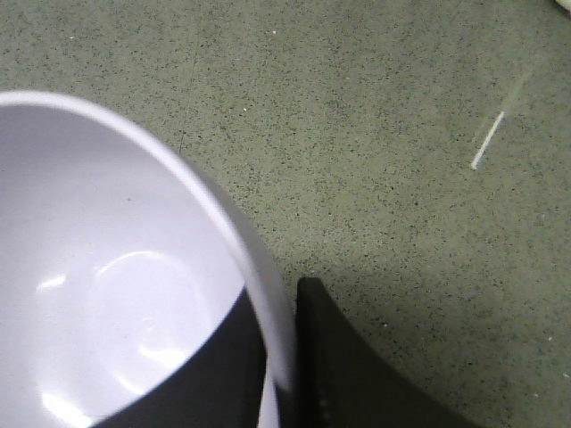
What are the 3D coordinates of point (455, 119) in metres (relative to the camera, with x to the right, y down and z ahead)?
(0.180, -0.085, 0.468)

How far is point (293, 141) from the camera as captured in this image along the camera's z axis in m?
0.460

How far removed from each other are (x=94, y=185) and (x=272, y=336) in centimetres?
9.2

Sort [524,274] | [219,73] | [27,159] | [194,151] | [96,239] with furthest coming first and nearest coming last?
1. [219,73]
2. [194,151]
3. [524,274]
4. [96,239]
5. [27,159]

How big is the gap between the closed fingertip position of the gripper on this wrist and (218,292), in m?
0.032

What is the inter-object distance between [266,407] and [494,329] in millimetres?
307

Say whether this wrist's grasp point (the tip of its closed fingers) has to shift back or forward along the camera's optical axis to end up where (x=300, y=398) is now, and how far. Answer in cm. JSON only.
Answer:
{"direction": "back", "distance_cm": 3.9}

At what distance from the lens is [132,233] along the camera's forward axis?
0.511 ft

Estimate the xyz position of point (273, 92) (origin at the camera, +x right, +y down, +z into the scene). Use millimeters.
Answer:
(-13, -121, 492)

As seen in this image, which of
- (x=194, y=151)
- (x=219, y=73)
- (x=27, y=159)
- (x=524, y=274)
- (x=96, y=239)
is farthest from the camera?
(x=219, y=73)

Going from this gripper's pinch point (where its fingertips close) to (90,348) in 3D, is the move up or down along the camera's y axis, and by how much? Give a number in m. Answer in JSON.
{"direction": "down", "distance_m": 0.022}

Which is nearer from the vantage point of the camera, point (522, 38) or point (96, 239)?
point (96, 239)

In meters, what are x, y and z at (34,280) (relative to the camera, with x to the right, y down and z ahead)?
(-0.089, 0.028, 0.158)

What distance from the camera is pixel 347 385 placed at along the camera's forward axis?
0.228 ft

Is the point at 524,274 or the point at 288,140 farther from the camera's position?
the point at 288,140

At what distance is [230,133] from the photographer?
18.40 inches

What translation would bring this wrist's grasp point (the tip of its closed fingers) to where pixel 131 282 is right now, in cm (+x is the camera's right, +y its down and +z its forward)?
(-5.5, -0.1, 3.8)

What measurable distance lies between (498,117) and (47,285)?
1.483 feet

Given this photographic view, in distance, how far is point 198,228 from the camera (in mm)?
142

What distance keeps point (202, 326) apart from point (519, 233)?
0.354 m

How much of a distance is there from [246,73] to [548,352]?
1.311ft

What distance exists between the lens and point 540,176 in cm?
43.3

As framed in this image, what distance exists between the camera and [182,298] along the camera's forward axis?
0.498 feet

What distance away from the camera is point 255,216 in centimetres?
42.1

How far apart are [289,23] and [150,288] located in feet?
1.519

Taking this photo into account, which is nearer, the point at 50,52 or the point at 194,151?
the point at 194,151

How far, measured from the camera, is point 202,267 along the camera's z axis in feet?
0.481
